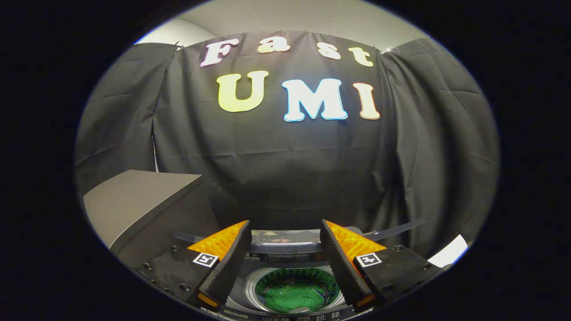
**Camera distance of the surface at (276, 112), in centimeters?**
Roughly 75.1 cm.

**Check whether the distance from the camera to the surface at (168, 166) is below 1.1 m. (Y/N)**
Y.

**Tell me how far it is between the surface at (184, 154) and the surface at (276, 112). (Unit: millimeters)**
Roughly 623 mm.

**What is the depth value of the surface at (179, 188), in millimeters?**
Roughly 202 mm.

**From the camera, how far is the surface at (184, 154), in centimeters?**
Roughly 72.7 cm.

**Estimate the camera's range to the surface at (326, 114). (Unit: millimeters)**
Roughly 722 mm.

